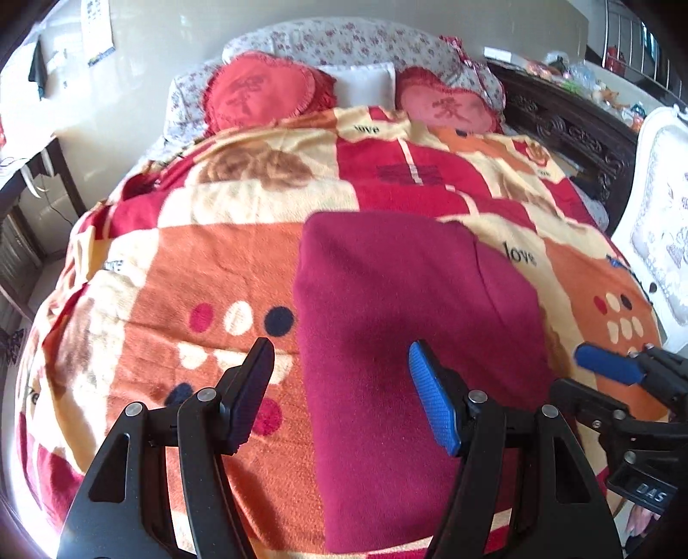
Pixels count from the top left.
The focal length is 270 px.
**Question:** Estimate how far from the lens the maroon garment at (x=380, y=322) is.
**Answer:** Roughly 16.6 centimeters.

**Question:** Estimate how far from the lens the white pillow at (x=366, y=82) is.
**Answer:** Roughly 64.3 centimeters.

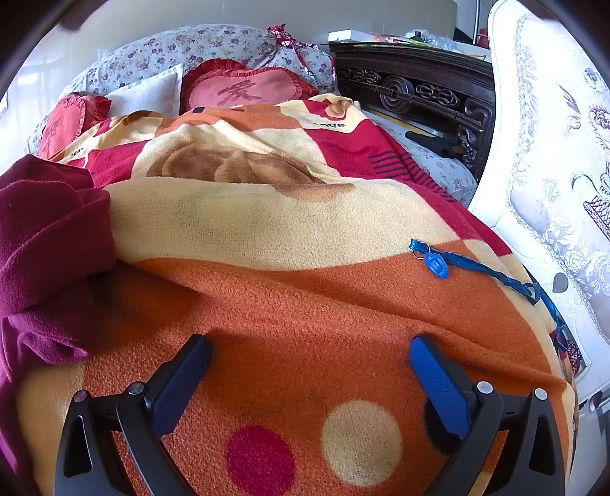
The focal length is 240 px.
**Question:** Estimate how far from the lens the tag at (x=437, y=263) is.
**Answer:** Roughly 12.2 centimeters.

**Question:** Estimate how far from the lens the bare blanket at (x=305, y=305) is.
**Answer:** Roughly 10.0 centimeters.

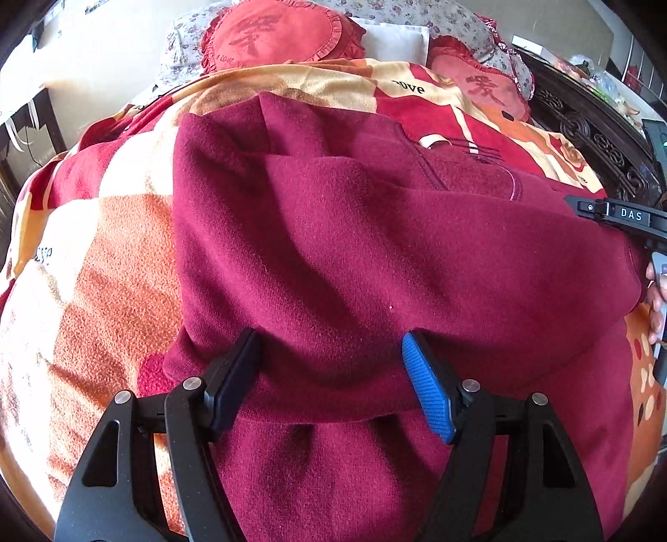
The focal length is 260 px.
**Question:** Estimate how far from the lens the dark red fleece garment at (x=354, y=250) is.
**Answer:** Roughly 11.3 centimeters.

**Question:** Estimate how far from the lens the spot at pixel (x=144, y=288) is.
**Answer:** Roughly 12.7 centimeters.

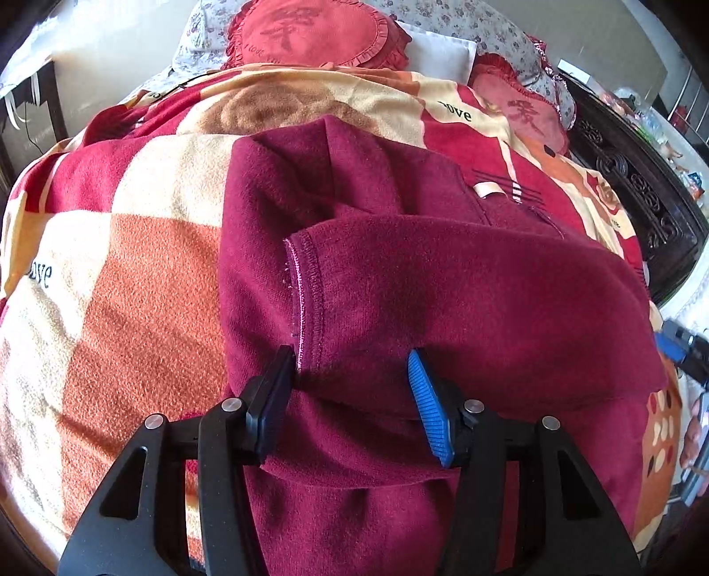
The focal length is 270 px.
**Question:** Estimate how far from the lens the spot at pixel (x=371, y=383) is.
**Answer:** Roughly 11.0 centimeters.

**Question:** Estimate how far from the lens the spot at pixel (x=331, y=337) is.
**Answer:** Roughly 10.2 centimeters.

